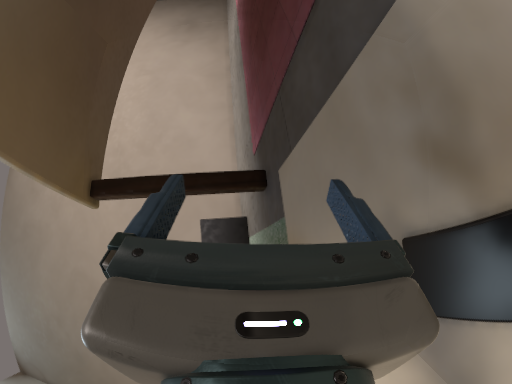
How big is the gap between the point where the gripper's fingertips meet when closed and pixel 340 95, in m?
0.214

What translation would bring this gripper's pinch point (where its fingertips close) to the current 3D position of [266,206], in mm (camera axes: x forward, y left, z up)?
(640, -37, -56)

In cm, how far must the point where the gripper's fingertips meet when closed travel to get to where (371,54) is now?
21.0

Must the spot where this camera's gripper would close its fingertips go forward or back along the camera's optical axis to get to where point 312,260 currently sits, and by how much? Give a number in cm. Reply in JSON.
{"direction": "back", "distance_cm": 9.3}

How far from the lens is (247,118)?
1.104m

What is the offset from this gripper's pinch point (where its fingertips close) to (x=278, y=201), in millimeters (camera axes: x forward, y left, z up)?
(486, -66, -31)

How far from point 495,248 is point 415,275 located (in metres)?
0.087

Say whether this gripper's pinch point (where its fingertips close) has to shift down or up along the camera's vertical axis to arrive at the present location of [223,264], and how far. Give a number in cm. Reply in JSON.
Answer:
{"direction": "down", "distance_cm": 2.6}

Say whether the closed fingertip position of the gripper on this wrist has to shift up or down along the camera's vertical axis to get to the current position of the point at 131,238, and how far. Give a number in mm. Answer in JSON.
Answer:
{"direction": "down", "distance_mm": 21}

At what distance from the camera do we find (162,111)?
1.702 metres

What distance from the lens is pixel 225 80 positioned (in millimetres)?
1903

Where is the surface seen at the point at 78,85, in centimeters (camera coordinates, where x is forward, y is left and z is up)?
(51.0, 60.1, 36.1)

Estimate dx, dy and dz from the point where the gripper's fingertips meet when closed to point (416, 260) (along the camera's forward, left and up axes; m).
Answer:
(-0.006, -0.147, -0.066)

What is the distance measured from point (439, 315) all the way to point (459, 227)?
7.9cm

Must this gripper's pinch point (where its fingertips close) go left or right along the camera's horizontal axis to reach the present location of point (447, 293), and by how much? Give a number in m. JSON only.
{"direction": "right", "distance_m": 0.156}

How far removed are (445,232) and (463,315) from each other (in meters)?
0.072

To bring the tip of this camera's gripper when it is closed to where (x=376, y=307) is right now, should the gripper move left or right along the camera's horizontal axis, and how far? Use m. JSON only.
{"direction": "right", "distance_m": 0.034}

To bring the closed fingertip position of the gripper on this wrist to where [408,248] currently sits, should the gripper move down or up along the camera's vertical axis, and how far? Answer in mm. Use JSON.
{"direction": "down", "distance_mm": 57}

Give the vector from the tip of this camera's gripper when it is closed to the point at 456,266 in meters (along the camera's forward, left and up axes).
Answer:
(-0.051, -0.155, -0.061)

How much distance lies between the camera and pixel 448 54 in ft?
0.340
